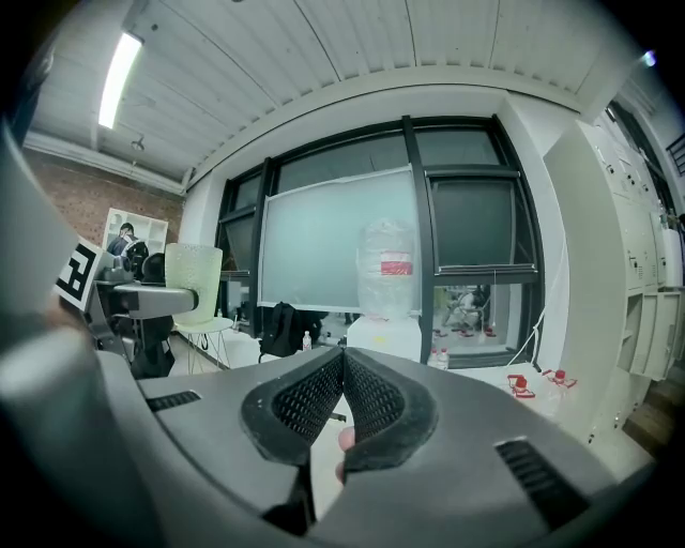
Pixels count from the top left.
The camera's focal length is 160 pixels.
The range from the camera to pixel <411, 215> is 1199 millimeters.
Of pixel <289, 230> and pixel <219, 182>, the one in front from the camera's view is pixel <289, 230>.
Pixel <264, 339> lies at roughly 1286 millimeters from the camera.
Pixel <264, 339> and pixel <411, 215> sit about 1631 millimeters from each other.
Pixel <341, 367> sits 99 millimeters from the camera.
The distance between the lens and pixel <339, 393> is 97 millimeters.
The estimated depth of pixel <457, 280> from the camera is 992 millimeters.
